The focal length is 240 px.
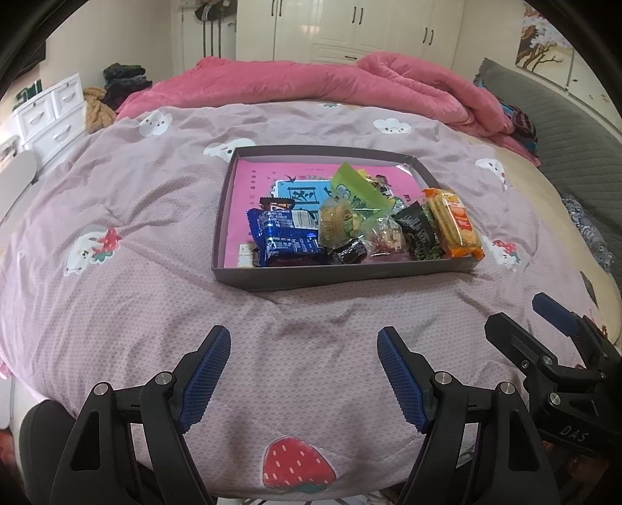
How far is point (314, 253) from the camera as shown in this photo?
20.8 centimetres

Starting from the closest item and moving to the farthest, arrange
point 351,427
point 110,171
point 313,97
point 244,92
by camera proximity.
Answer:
point 351,427 < point 110,171 < point 244,92 < point 313,97

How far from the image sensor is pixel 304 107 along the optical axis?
47.6 centimetres

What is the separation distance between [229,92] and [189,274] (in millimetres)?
606

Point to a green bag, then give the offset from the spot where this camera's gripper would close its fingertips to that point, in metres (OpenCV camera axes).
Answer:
(355, 186), offset (0.052, -0.118, 0.107)

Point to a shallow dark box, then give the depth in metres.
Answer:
(272, 278), 0.203 metres

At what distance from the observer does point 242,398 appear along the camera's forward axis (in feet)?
0.516

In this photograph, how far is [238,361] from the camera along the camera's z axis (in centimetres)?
17.4

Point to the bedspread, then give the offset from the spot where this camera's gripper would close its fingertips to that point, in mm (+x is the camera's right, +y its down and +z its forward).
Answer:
[155, 272], offset (-149, -29, 74)

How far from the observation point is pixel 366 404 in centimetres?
16.1

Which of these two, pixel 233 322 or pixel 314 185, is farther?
pixel 314 185

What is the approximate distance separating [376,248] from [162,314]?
210 mm

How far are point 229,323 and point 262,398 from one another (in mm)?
68

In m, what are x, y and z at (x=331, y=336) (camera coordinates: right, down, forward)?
(0.021, 0.059, 0.195)

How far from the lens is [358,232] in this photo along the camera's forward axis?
0.234m

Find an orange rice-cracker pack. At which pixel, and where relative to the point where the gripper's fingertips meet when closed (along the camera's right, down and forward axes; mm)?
(453, 222), offset (165, -84, 100)

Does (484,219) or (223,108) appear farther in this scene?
(223,108)

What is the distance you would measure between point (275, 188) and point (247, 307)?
173 millimetres

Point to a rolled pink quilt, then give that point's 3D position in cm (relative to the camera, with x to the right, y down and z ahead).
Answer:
[311, 81], at (1.6, -56.7, 57.9)

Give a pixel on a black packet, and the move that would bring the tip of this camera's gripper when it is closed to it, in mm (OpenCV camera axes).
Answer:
(418, 229), offset (116, -73, 97)

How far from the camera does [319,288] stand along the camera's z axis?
22.0 cm

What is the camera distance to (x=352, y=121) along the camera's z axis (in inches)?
17.18

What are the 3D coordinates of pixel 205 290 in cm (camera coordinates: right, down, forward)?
(-9.0, 2.2, 20.1)
